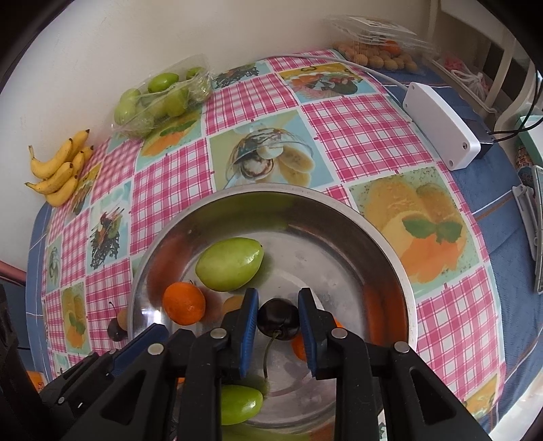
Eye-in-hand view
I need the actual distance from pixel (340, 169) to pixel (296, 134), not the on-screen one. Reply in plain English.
The distance is about 66 mm.

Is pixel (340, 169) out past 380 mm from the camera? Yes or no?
No.

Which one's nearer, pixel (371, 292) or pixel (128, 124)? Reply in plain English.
Pixel (371, 292), by the look of it.

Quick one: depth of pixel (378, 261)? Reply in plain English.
That's 133 mm.

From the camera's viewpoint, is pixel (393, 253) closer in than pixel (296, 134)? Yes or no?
Yes.

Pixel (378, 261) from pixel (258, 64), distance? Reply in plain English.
About 380 mm.

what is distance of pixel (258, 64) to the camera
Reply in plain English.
Looks like 282 mm.

